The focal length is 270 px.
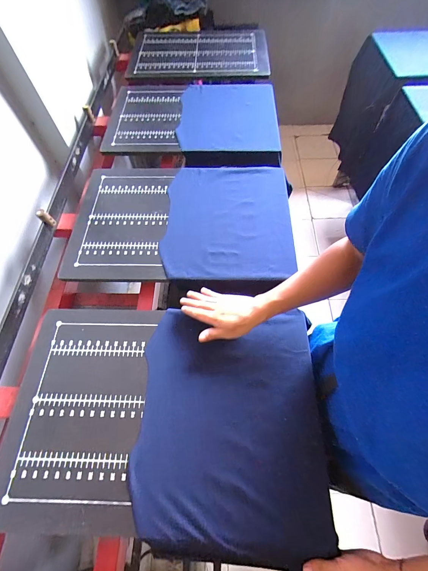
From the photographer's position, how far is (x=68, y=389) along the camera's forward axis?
54.3cm

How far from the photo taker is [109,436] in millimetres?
503

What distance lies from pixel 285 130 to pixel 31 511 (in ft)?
8.78

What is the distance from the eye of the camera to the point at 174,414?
1.647ft

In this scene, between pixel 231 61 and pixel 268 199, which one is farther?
pixel 231 61

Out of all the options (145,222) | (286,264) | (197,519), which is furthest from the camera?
(145,222)

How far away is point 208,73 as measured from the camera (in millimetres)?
1190

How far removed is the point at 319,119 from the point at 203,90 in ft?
5.88

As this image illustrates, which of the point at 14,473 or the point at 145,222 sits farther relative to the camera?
the point at 145,222

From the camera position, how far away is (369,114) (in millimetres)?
1422

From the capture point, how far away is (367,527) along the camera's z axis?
68.1cm

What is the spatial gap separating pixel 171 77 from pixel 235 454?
1.42 m

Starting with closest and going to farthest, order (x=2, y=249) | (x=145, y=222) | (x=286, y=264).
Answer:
(x=286, y=264), (x=145, y=222), (x=2, y=249)

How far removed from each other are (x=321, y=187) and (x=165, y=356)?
2.11 m

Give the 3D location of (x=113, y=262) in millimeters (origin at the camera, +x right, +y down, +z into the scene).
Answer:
(-261, -61, 691)

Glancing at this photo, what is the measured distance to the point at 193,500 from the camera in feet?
1.47

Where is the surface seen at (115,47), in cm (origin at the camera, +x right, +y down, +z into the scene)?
(-47.6, -115.0, 128.3)

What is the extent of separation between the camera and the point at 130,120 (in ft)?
3.21

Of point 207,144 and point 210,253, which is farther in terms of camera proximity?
point 207,144

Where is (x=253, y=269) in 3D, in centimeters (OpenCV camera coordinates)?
(9.9, -3.9, 66.2)

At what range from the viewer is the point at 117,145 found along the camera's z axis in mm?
909

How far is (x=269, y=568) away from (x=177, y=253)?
0.63 m

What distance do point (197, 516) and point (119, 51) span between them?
1.83 m
